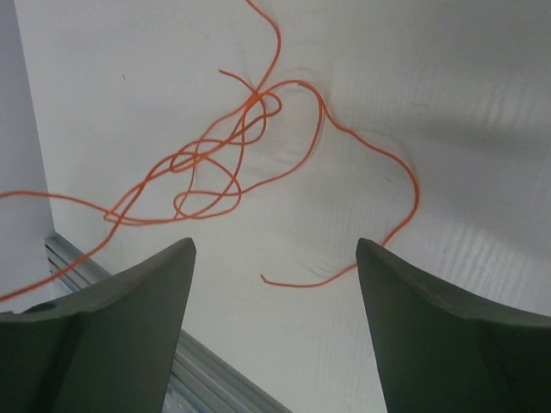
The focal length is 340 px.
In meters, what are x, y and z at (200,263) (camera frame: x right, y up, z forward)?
(-0.076, -0.052, 0.334)

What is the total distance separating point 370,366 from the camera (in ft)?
0.760

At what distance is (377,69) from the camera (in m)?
0.183

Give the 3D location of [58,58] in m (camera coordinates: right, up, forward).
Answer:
(-0.283, 0.199, 0.432)

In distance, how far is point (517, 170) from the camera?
0.504 ft

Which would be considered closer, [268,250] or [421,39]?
[421,39]

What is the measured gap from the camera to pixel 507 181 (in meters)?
0.157

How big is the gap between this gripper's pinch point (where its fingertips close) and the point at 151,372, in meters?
0.069

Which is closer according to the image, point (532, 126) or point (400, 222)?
point (532, 126)

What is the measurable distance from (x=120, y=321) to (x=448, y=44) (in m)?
0.179

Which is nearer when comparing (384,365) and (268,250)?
(384,365)

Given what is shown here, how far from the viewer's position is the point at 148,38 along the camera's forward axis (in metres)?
0.303

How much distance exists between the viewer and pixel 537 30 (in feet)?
0.456

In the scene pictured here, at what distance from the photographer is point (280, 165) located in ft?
0.792

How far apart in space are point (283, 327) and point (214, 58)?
222mm

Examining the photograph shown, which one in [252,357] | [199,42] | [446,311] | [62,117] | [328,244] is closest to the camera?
[446,311]

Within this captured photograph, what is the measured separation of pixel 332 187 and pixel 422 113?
0.069 metres

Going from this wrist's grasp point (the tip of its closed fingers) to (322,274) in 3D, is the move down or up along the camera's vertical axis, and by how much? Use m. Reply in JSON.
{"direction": "down", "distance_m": 0.028}

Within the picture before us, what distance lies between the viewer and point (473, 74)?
0.512 ft

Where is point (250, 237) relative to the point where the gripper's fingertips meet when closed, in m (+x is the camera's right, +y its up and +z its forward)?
(-0.020, -0.004, 0.128)

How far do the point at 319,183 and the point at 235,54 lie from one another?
0.114 metres

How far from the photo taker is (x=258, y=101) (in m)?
0.240

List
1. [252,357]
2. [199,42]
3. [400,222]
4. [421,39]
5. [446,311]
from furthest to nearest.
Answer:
1. [252,357]
2. [199,42]
3. [400,222]
4. [421,39]
5. [446,311]

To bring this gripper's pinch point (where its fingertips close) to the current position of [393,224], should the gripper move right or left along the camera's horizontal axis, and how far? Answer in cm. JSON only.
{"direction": "right", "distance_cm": 7.1}

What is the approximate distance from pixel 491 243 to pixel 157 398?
0.164 m

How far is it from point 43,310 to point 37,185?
0.682 metres

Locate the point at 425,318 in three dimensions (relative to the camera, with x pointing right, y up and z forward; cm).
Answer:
(3.6, -2.6, 8.1)
